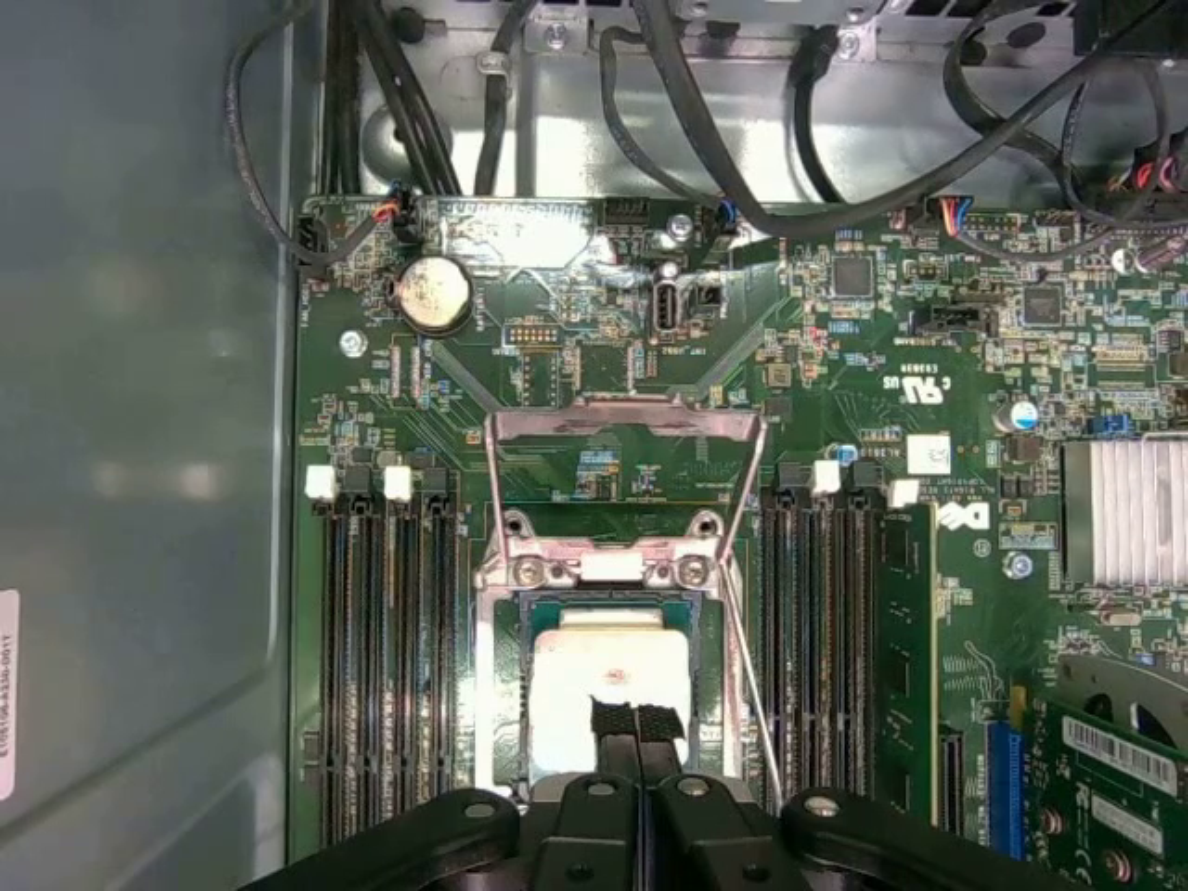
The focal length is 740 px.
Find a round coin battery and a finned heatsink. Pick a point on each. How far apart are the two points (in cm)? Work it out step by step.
Round coin battery: pixel (435, 292), depth: about 20.9 cm
Finned heatsink: pixel (1122, 511), depth: about 20.8 cm
Gap in the image plane: about 20.6 cm
Depth gap = 20.9 - 20.8 = 0.1 cm
Straight-line distance = sqrt(gap in the image plane^2 + depth gap^2) = sqrt(20.6^2 + 0.1^2) = 20.6 cm
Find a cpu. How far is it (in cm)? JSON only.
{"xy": [598, 674], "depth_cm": 19.8}
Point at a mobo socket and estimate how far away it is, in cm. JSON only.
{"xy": [606, 570], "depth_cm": 20.8}
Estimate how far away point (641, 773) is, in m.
0.12
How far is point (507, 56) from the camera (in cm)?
23.0
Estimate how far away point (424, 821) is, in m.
0.10
